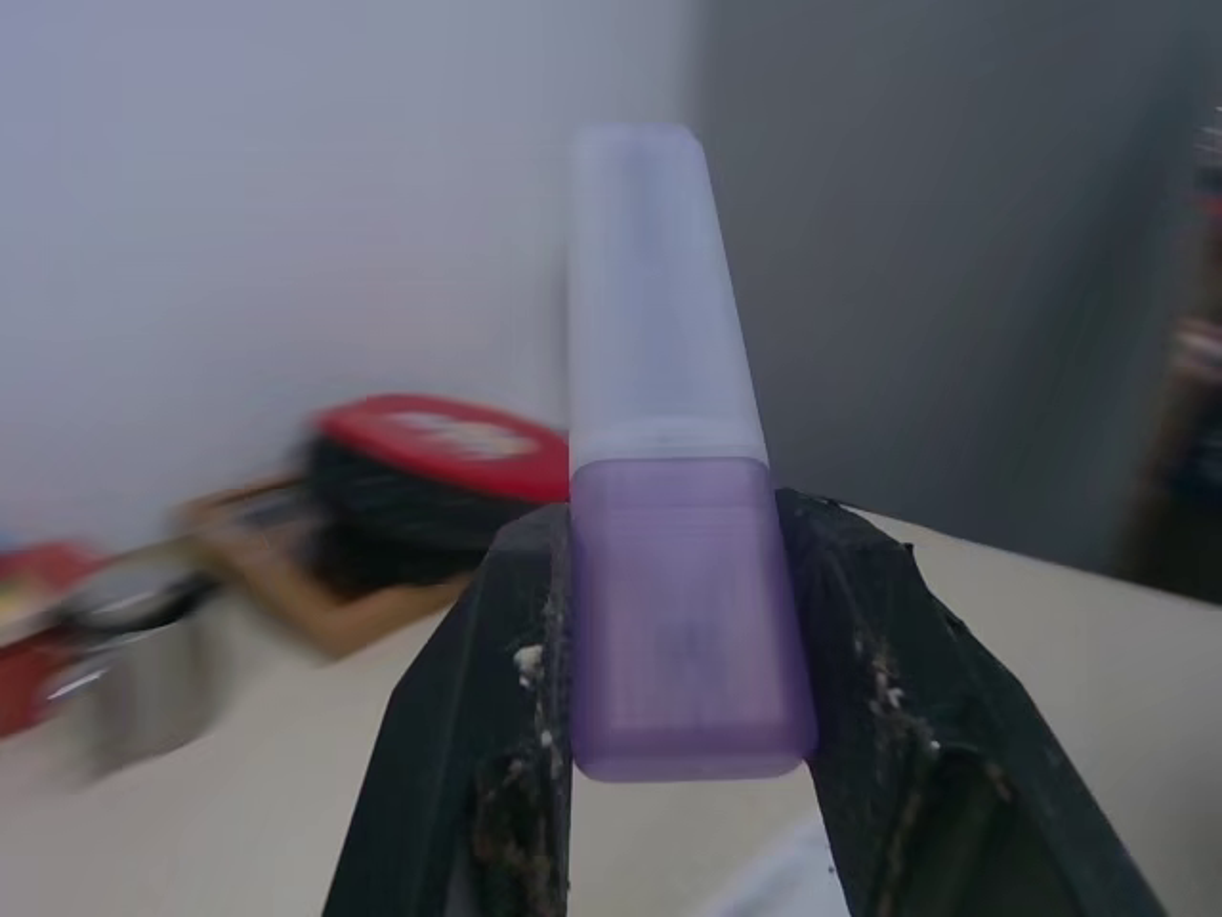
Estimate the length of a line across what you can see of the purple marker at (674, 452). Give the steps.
Real size: about 2.6 cm
Opposite edges: (569, 454), (764, 452)
Size in pixels = sqrt((764 - 569)^2 + (454 - 452)^2) = 195 px
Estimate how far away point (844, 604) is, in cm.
7.2
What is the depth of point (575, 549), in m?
0.092
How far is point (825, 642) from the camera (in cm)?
7.8
